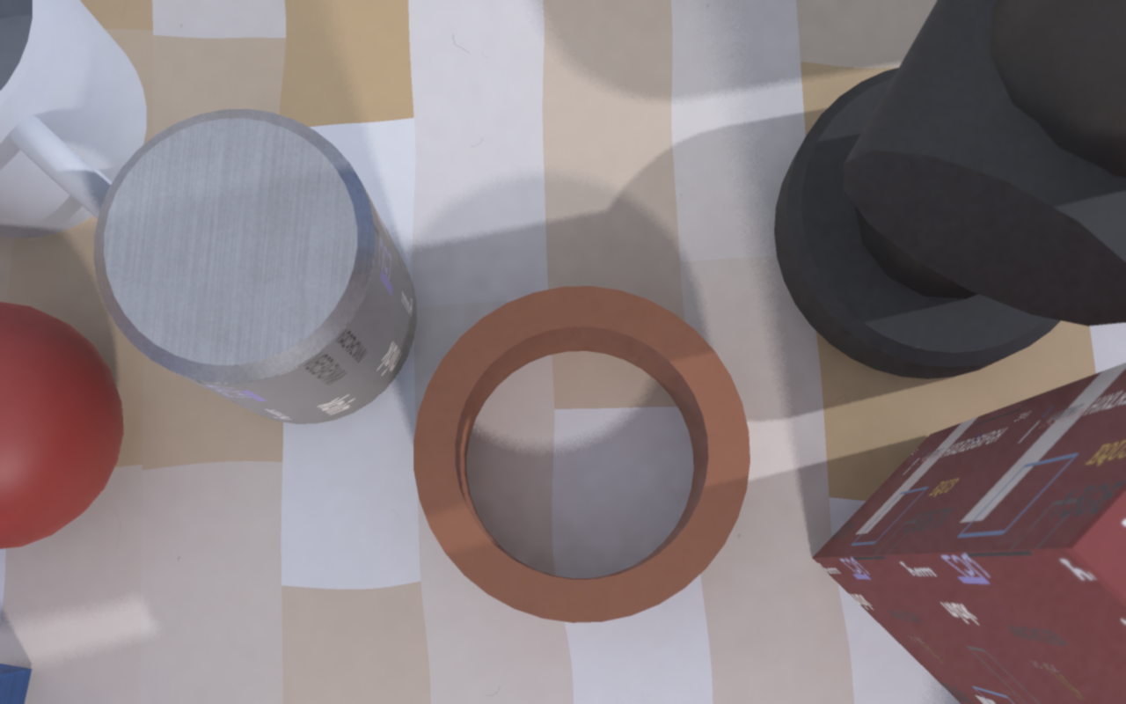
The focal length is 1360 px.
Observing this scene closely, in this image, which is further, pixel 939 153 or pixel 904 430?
pixel 904 430

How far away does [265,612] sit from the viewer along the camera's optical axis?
446 mm

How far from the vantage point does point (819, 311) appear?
43.7 cm

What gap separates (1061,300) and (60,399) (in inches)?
10.96

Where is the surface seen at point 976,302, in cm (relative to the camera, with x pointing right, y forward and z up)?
(13.0, 42.6, 1.6)

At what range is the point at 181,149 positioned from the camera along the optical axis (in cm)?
35.6

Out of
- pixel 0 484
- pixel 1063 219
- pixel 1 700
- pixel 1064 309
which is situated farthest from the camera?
pixel 1 700

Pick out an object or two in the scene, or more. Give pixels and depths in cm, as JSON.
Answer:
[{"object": "mug", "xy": [65, 103], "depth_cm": 40.4}]

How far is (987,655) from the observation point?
341 mm

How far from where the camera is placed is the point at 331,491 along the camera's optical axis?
0.452m

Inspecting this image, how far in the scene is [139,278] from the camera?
1.151 ft

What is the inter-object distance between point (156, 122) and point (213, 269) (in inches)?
5.65

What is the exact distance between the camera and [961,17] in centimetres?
31.2

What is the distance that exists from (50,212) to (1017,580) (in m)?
0.329

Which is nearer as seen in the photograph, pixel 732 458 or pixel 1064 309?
pixel 1064 309

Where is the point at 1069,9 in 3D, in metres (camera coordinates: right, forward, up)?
(0.097, 0.261, 0.066)

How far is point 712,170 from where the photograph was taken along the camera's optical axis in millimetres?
469
